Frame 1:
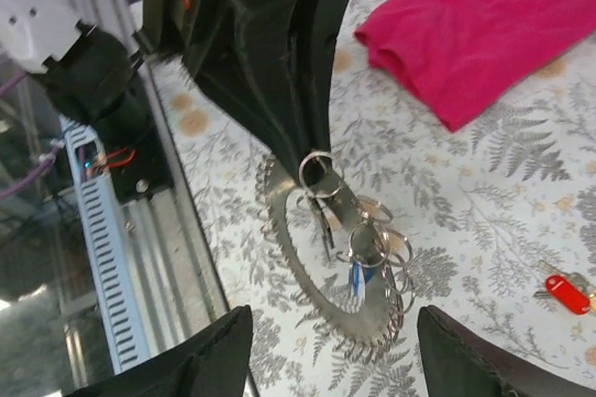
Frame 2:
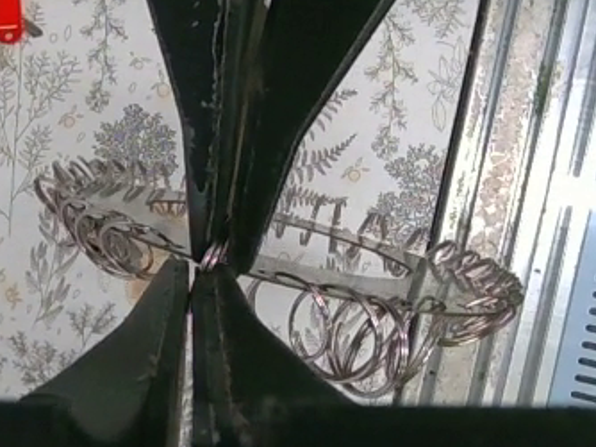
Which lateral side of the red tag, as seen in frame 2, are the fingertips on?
Right

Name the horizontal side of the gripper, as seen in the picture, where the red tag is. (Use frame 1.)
Right

